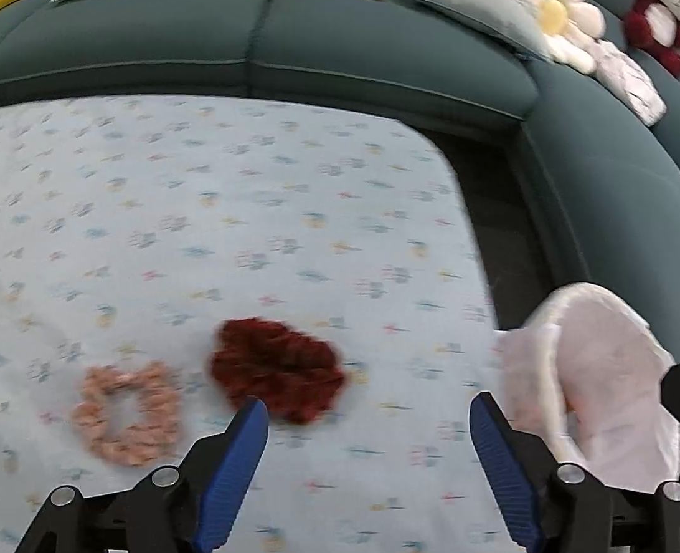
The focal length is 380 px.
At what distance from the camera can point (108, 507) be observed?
0.214 feet

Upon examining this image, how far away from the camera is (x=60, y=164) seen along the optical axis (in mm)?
307

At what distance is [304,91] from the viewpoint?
774 mm

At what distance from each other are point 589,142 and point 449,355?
72.6cm

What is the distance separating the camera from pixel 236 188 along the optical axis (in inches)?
13.18

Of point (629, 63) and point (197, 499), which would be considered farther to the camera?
point (629, 63)

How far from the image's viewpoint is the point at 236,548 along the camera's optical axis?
18.7 centimetres

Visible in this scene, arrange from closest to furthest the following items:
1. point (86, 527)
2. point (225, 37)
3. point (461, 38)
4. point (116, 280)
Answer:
point (86, 527) < point (116, 280) < point (225, 37) < point (461, 38)

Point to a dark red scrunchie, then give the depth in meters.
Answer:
(275, 370), 0.237 meters

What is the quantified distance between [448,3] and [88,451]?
107.7cm

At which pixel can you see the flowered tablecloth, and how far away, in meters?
(179,217), 0.305 meters

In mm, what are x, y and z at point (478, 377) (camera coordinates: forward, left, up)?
(288, -111, -81)

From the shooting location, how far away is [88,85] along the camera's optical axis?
64.1 centimetres

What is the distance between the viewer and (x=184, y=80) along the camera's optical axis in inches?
27.58

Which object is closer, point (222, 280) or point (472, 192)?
point (222, 280)

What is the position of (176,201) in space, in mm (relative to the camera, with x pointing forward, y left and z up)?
(313, 145, 67)

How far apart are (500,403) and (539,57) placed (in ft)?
3.09

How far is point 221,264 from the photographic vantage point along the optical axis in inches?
11.46

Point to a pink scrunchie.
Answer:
[126,414]

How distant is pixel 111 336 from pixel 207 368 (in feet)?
0.26
